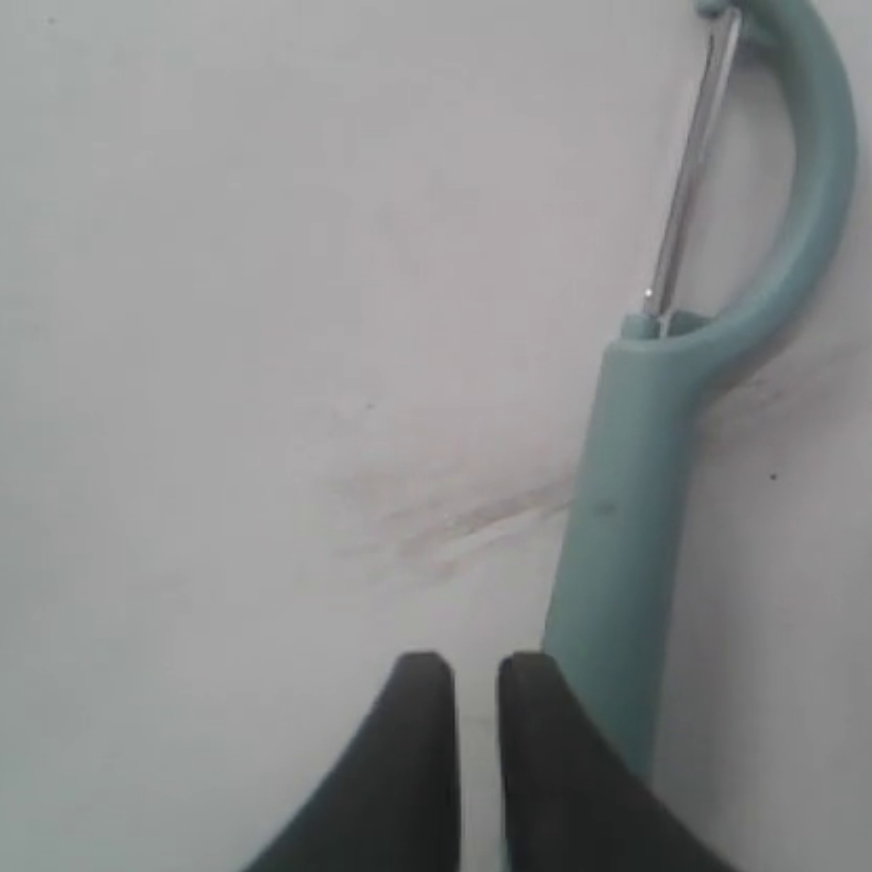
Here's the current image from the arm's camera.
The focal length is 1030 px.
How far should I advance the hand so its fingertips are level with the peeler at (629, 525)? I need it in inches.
Close to 2.1 in.
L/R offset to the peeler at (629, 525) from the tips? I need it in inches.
1.1 in right, roughly.
